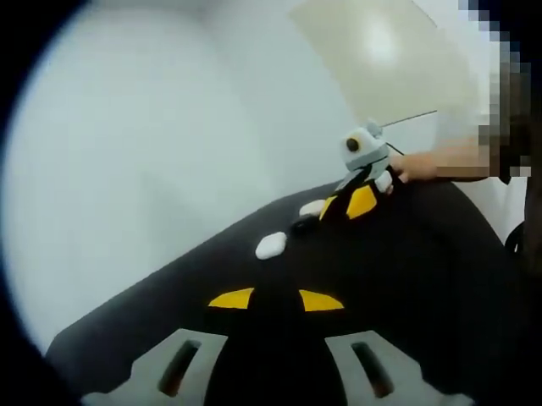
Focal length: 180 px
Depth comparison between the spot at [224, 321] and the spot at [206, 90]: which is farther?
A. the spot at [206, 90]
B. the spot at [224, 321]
A. the spot at [206, 90]
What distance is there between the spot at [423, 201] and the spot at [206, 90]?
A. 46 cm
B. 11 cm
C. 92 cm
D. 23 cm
C. 92 cm
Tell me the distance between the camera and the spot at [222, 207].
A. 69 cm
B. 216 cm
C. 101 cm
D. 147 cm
A. 69 cm
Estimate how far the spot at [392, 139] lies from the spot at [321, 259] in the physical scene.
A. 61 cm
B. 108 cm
A. 61 cm
